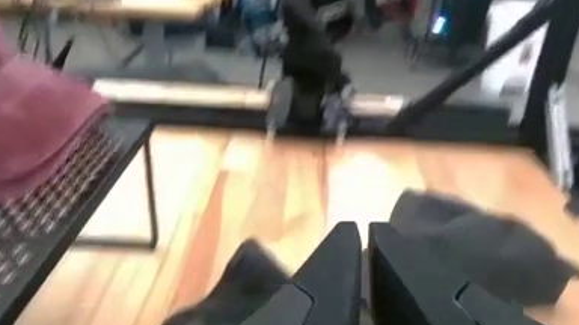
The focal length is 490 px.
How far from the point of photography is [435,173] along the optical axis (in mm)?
681

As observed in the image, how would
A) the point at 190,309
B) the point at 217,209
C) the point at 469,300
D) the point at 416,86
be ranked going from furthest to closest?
the point at 416,86 → the point at 217,209 → the point at 190,309 → the point at 469,300

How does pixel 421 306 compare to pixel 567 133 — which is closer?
pixel 421 306

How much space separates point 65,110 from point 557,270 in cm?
43.0

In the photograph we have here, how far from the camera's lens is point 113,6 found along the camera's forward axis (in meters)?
1.927

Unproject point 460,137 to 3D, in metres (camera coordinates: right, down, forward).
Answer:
(0.277, -0.040, 0.770)

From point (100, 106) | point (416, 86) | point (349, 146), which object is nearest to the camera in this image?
point (100, 106)

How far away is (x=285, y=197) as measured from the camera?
614 mm

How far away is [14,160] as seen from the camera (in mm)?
329

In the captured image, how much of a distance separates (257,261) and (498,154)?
1.619 feet

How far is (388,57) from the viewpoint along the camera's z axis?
404.9 cm

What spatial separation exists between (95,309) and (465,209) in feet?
1.190

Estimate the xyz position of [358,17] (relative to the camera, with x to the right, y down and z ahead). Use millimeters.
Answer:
(73, -153, 509)

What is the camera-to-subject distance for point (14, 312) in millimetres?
260

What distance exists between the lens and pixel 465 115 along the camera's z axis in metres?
0.819

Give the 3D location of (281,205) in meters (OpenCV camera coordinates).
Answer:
(-0.009, 0.052, 0.596)

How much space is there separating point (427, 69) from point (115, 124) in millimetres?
3704

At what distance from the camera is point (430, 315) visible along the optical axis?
0.065 m

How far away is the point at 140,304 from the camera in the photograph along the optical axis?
44.5 centimetres

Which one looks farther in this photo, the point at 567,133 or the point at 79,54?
the point at 79,54

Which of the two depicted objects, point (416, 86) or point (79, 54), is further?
point (416, 86)

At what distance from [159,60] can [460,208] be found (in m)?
2.005

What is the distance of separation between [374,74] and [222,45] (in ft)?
6.220
